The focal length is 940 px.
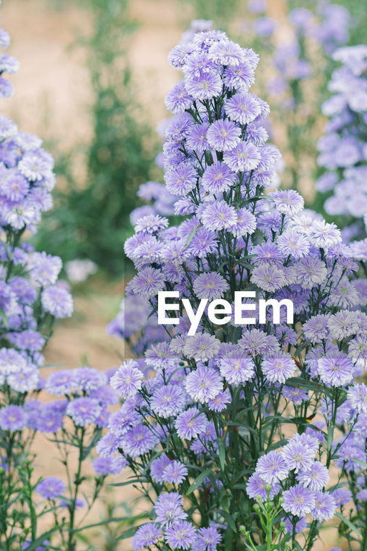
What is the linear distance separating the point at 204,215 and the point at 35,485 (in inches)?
29.6

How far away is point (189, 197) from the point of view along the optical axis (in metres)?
1.84

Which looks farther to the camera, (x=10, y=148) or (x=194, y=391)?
(x=10, y=148)

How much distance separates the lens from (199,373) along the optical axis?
1.70 metres

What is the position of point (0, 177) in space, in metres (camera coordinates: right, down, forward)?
(-0.43, -0.23, 2.21)

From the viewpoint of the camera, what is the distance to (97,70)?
5644 millimetres

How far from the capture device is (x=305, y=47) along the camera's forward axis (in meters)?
4.78

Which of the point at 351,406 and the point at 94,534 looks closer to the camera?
the point at 351,406

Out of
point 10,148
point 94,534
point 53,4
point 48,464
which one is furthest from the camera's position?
point 53,4

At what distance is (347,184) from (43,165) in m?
1.12

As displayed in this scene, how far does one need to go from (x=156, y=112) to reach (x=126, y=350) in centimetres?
461

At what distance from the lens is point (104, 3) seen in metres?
5.63

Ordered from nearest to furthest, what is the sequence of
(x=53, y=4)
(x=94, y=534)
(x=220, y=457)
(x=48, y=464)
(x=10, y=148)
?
(x=220, y=457) → (x=10, y=148) → (x=94, y=534) → (x=48, y=464) → (x=53, y=4)

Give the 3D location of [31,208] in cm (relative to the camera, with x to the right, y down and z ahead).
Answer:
(-36, -16, 224)

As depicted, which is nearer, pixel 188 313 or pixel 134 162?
pixel 188 313

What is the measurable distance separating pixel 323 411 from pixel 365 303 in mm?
338

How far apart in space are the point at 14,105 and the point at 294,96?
350cm

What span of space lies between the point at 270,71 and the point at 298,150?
759 millimetres

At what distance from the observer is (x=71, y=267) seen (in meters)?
5.29

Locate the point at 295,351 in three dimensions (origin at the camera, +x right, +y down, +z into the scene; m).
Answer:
(0.22, 0.15, 1.86)

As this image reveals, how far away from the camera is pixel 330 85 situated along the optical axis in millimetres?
3022

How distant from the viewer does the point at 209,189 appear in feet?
5.67

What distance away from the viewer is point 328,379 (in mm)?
1692
